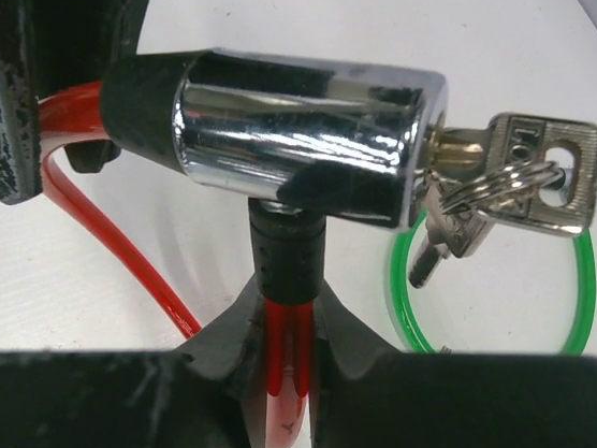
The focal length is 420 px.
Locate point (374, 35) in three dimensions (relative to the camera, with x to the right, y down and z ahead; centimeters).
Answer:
(7.7, -19.2, 42.9)

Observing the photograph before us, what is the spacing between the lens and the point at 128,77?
8.0 centimetres

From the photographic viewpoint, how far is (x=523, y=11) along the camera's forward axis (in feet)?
1.605

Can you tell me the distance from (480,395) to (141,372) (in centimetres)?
2.7

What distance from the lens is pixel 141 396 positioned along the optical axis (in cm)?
3.2

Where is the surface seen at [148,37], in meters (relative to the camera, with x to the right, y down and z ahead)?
(-0.135, -0.169, 0.376)

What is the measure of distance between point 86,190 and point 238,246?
0.125 metres

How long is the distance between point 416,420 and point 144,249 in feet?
1.007

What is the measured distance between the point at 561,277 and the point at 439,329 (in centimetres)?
13.5

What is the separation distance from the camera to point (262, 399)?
0.308 ft

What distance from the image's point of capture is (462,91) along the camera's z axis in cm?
42.8

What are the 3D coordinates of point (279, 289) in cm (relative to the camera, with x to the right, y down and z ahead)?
(-0.4, 1.5, 9.6)

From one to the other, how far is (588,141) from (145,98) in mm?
78

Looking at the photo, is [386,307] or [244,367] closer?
[244,367]

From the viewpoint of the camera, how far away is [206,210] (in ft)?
1.092

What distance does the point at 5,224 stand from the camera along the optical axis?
11.77 inches

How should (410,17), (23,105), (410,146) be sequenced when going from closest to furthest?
(410,146)
(23,105)
(410,17)

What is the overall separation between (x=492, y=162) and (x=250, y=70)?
0.143 ft

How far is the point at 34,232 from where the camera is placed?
301mm

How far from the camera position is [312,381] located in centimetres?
10.2

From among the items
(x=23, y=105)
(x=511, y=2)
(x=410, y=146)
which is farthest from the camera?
(x=511, y=2)

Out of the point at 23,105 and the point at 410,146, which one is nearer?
the point at 410,146

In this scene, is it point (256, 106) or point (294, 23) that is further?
point (294, 23)
